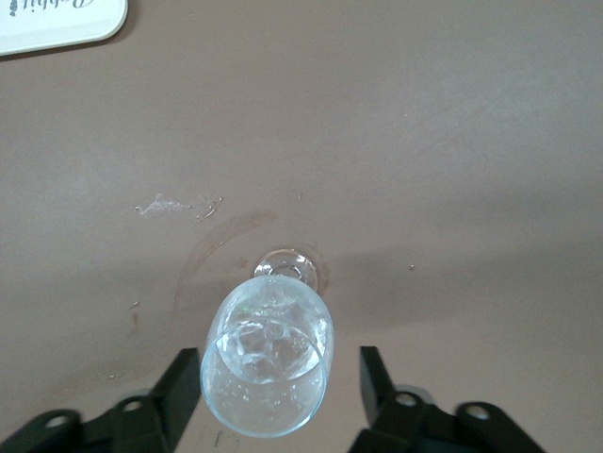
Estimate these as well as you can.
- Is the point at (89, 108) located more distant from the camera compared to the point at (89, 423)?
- Yes.
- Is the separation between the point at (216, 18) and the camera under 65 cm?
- Yes.
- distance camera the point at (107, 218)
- The point at (107, 218) sits about 37.5 cm away.
